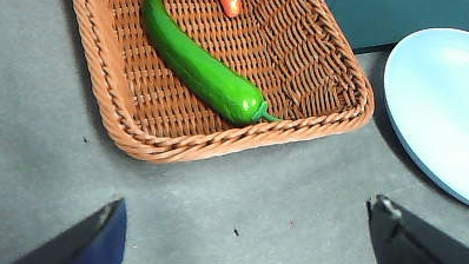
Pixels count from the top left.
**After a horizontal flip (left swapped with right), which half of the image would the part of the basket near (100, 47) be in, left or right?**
right

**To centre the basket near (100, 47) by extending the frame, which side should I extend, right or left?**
left

